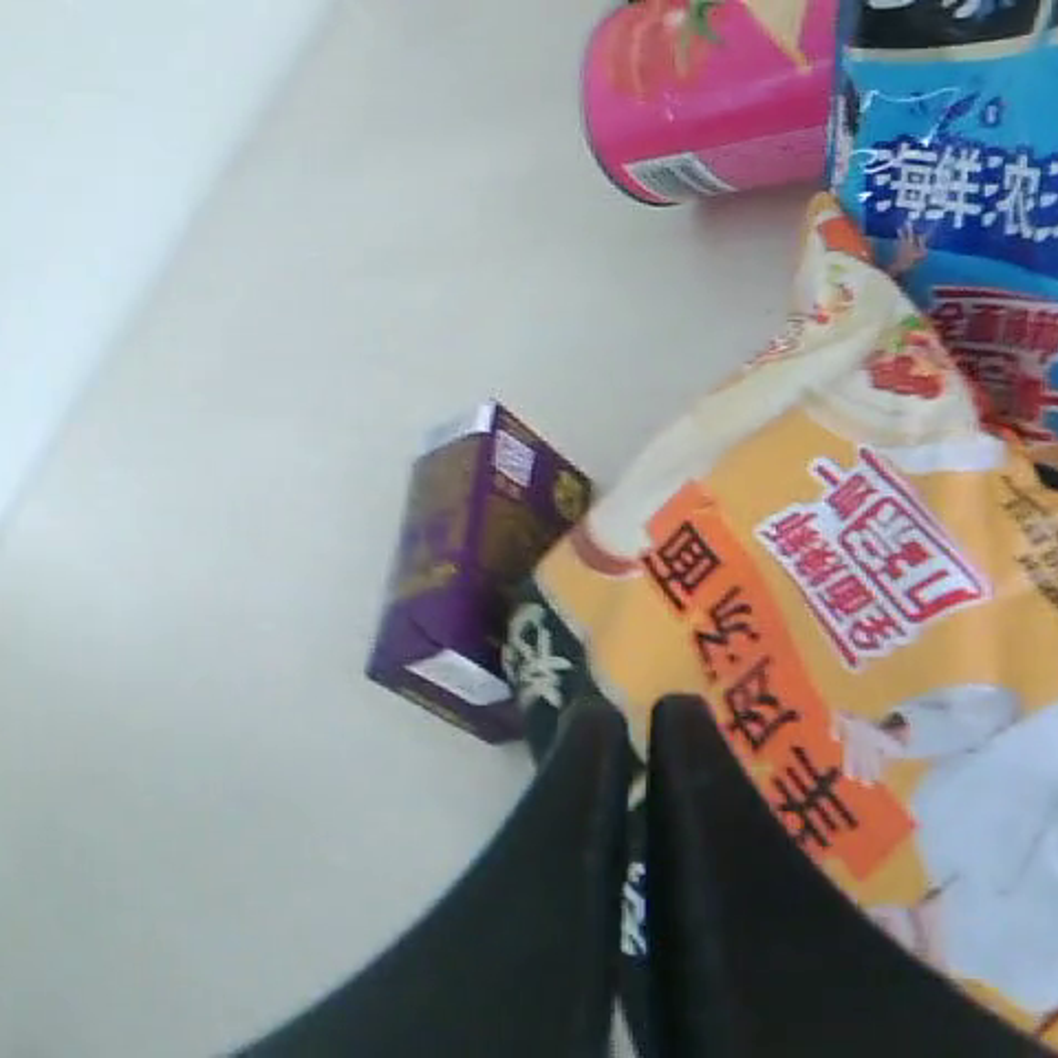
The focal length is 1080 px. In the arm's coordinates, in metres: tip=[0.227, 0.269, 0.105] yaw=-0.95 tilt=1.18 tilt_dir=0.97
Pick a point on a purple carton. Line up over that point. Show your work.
Purple carton: pixel (492, 501)
Spot straight below the gripper: (942, 940)
Gap right in the picture ≈ -0.113 m
Gap up in the picture ≈ 0.141 m
Picture right, in the arm's axes = (cos(yaw), sin(yaw)) = (cos(-0.95), sin(-0.95)) = (0.582, -0.813)
Picture up, in the arm's axes = (-sin(yaw), cos(yaw)) = (0.813, 0.582)
Move = gap right × picture right + gap up × picture up = -0.113 × (0.582, -0.813) + 0.141 × (0.813, 0.582) = (0.049, 0.174) m
New position = tip + move = (0.227, 0.269) + (0.049, 0.174) = (0.276, 0.443) m
Length of the move = √(0.049² + 0.174²) = 0.181 m
Lined up before the move (within 0.02 m)? 0.181 ≥ 0.02, so no
